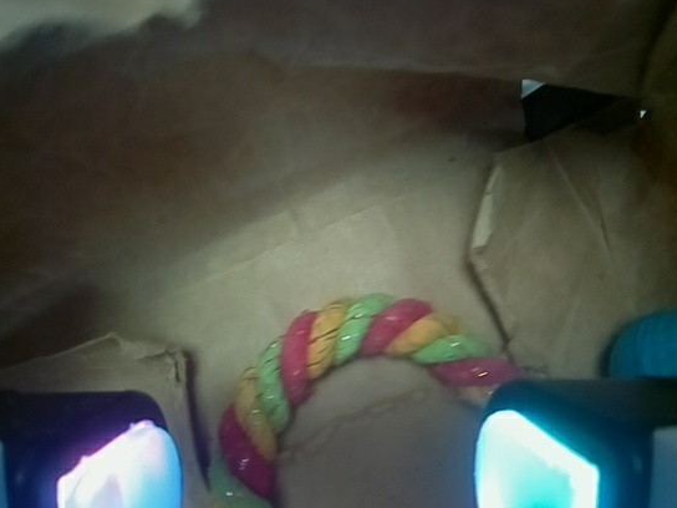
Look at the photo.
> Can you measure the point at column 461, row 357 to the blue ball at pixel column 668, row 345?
60 millimetres.
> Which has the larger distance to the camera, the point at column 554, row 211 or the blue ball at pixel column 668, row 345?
The point at column 554, row 211.
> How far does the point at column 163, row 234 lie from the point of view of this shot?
130 millimetres.
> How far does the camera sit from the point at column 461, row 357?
117 millimetres.
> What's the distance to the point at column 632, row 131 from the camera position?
131 millimetres.
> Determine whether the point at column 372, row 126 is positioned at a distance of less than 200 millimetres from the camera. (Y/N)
Y.
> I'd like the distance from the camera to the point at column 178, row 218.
129 millimetres.
